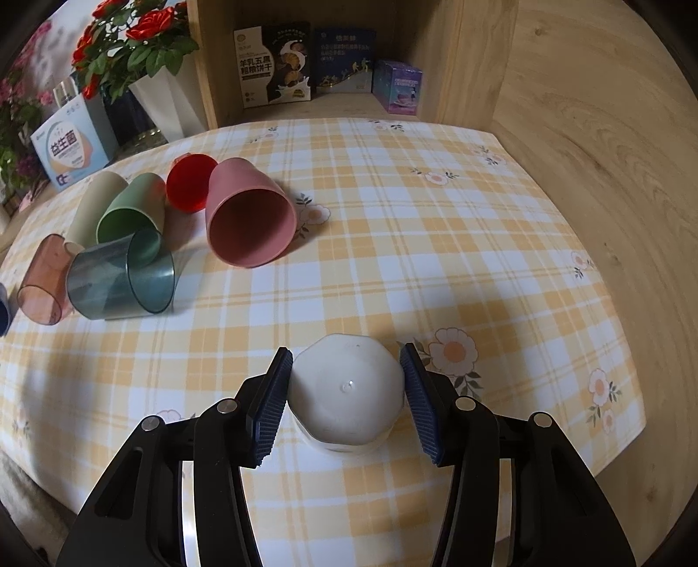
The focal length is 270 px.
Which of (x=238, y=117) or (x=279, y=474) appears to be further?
(x=238, y=117)

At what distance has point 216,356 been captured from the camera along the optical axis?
174 mm

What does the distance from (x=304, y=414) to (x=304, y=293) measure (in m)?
0.12

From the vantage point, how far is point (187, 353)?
0.17 meters

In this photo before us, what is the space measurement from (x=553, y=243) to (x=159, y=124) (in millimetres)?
700

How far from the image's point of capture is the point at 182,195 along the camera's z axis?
24.7 cm

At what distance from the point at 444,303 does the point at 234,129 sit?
1.434ft

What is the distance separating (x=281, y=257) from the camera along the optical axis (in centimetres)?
22.7

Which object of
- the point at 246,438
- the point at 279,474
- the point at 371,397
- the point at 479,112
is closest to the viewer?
the point at 246,438

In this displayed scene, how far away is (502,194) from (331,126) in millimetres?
290

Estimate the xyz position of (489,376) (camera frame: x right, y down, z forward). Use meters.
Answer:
(0.107, 0.063, 0.171)

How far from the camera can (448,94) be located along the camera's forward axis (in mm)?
376

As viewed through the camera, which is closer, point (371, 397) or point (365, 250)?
point (371, 397)

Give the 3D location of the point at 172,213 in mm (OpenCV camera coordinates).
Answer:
(-205, -91, 264)

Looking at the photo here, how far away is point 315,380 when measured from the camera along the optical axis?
9.7 cm

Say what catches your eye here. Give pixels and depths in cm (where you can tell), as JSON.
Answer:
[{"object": "white faceted cup", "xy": [347, 392], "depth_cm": 9.3}, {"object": "wooden wall", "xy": [611, 174]}]

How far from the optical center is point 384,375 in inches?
3.91

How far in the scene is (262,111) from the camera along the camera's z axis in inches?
19.98
